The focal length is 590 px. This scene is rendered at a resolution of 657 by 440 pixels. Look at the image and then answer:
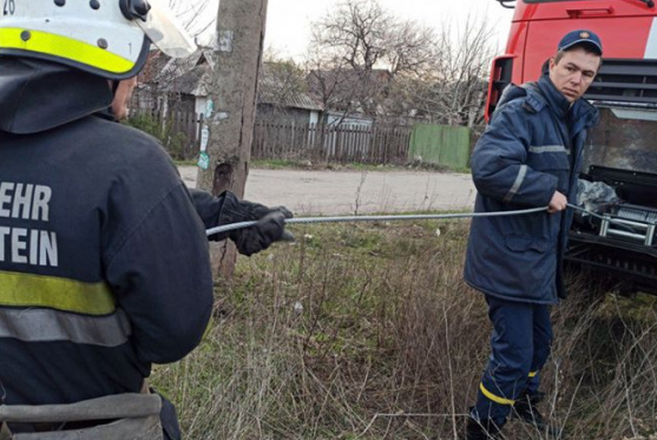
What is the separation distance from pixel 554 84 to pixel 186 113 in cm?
1369

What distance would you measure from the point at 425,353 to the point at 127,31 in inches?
98.9

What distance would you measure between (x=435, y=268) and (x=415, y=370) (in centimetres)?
94

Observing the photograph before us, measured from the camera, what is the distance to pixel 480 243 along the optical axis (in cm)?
276

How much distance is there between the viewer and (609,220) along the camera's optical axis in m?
3.22

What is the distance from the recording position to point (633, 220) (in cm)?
317

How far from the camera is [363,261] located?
4915 millimetres

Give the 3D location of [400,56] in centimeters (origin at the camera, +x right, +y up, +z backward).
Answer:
(356, 810, -2896)

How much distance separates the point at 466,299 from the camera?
3.73 meters

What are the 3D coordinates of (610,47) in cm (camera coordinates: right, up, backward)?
(165, 101, -342)

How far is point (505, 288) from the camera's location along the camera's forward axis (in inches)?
104

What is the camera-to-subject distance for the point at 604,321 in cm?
434

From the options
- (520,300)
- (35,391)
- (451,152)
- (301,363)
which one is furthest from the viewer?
(451,152)

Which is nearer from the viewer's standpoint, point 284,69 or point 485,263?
point 485,263

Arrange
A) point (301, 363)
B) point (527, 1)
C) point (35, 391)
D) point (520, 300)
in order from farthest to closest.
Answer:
1. point (527, 1)
2. point (301, 363)
3. point (520, 300)
4. point (35, 391)

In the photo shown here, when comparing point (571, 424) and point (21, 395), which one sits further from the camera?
point (571, 424)

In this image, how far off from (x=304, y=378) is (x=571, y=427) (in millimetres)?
1377

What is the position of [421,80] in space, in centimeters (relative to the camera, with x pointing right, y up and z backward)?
(462, 691, -2908)

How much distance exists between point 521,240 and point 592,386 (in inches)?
54.3

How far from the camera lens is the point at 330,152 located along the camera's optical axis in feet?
61.8

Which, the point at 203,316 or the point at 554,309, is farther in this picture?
the point at 554,309

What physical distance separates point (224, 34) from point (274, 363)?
2188 mm

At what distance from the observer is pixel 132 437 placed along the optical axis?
4.33ft
